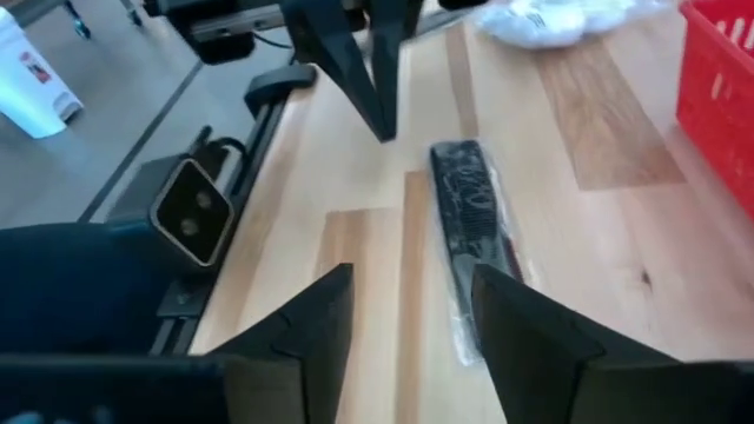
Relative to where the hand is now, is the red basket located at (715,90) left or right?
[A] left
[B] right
B

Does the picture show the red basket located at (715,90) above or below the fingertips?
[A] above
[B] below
A

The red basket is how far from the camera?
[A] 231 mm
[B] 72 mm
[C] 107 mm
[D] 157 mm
D

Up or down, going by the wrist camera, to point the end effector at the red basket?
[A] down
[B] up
B

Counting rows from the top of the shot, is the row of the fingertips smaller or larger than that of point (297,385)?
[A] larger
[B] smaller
B

